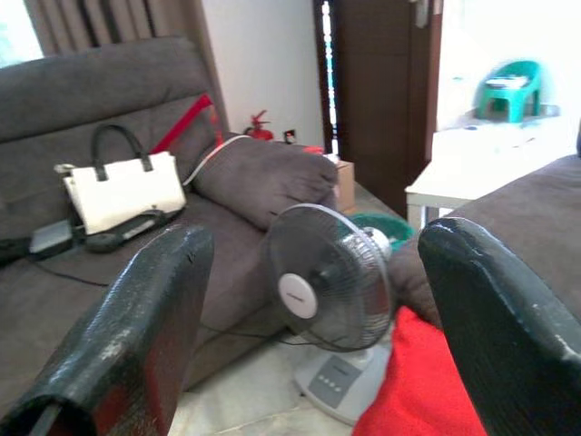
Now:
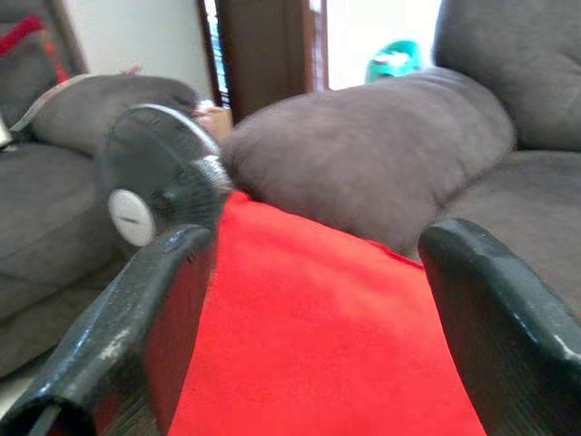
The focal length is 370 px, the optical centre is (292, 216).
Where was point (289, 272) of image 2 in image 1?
[461, 402]
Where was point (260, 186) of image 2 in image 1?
[428, 312]
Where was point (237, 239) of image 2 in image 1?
[412, 359]
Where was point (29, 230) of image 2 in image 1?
[212, 289]
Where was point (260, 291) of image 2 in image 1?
[434, 410]
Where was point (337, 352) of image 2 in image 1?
out of view
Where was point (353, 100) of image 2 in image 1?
[509, 234]
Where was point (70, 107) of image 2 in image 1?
[234, 176]
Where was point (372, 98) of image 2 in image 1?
[526, 230]
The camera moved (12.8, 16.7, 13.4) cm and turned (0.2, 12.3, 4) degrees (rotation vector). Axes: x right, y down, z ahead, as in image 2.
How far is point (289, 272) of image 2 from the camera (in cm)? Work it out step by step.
In image 1: (461, 402)
Lens distortion: small
With the camera's turn undone = (461, 402) rotated by (-0.2, -12.3, -4) degrees = (384, 381)
Shift in y = 381 - 272 = 109 px
Pixels from centre = 381 - 216 = 165 px
Depth = (focal length * move down - pixels from centre * move ahead) / shift = (370 * 16.7 - 165 * 13.4) / 109 = (6179 - 2211) / 109 = 3968 / 109 = 36.4 cm
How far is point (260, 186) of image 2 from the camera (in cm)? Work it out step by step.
In image 1: (428, 312)
Lens distortion: small
With the camera's turn undone = (428, 312) rotated by (-0.2, -12.3, -4) degrees = (349, 302)
Shift in y = 302 - 186 = 116 px
Pixels from centre = 302 - 216 = 86 px
Depth = (focal length * move down - pixels from centre * move ahead) / shift = (370 * 16.7 - 86 * 13.4) / 116 = (6179 - 1152.4) / 116 = 5026.6 / 116 = 43.3 cm
